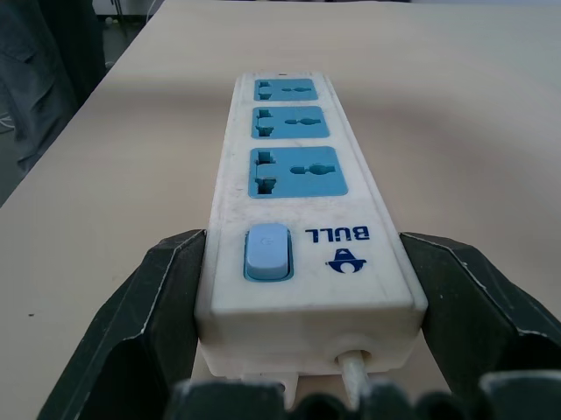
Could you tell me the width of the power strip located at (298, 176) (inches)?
2.2
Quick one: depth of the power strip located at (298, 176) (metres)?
0.117
